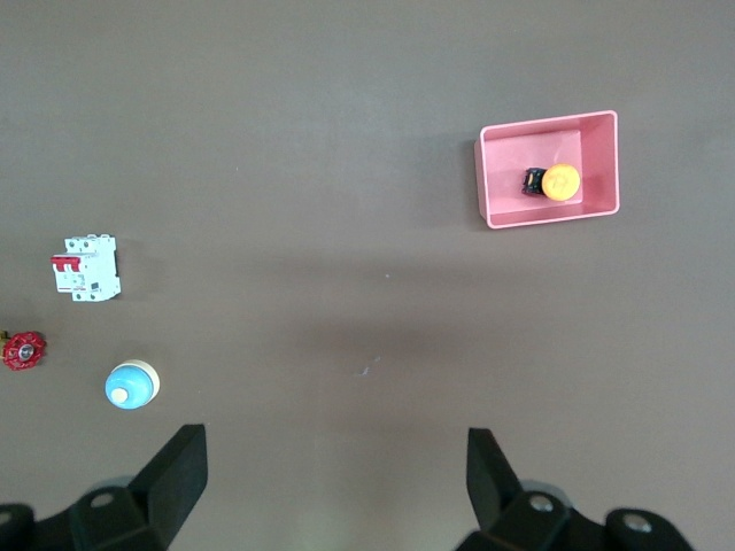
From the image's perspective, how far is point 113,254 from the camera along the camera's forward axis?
1.861 feet

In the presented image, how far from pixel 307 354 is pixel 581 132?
441 millimetres

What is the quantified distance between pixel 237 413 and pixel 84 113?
1.413ft

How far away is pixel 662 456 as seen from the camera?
61.3cm

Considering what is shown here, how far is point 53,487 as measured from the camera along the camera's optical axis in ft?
2.11

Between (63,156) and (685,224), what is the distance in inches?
30.74

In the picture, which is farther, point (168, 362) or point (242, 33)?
point (168, 362)

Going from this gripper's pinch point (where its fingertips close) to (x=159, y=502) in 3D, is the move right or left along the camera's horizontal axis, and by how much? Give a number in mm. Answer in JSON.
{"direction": "left", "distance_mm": 45}

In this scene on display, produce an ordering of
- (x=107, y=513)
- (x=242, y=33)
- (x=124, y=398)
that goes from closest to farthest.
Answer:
(x=107, y=513)
(x=242, y=33)
(x=124, y=398)

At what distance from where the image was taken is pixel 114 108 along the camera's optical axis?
537mm

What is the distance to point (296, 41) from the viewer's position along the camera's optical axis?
0.52m

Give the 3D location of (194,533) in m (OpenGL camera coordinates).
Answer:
(-0.261, -0.380, -0.653)

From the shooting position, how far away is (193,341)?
595 mm

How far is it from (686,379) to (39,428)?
0.90 m

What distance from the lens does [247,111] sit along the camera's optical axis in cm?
53.4

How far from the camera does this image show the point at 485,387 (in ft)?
1.96

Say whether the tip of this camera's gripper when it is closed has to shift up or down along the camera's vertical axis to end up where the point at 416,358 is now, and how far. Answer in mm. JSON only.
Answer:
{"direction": "down", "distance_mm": 49}

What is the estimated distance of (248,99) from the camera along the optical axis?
0.53 m

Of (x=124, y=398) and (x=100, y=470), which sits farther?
(x=100, y=470)

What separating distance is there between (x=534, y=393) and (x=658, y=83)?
1.349 feet

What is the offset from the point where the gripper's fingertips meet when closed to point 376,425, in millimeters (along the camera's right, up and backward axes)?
(19, -145, -449)

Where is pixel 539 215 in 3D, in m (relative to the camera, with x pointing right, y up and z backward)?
(0.201, 0.074, -0.529)

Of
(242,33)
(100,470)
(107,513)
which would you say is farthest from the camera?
(100,470)

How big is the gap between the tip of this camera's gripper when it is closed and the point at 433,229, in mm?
422

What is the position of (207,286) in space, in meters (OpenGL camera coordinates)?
(-0.213, -0.012, -0.579)

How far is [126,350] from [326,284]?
11.41 inches
